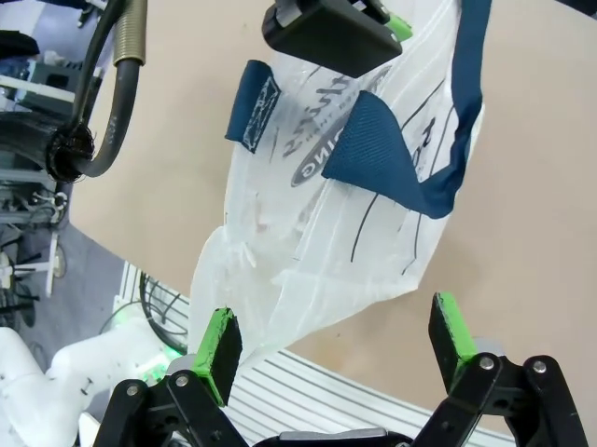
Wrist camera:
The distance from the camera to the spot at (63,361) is 0.503 meters.
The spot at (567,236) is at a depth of 0.314 meters.
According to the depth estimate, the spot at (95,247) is 1.861 meters from the camera.
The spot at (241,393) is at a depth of 0.649 meters.
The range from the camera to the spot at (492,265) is 0.350 meters.
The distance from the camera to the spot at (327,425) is 0.559 meters.
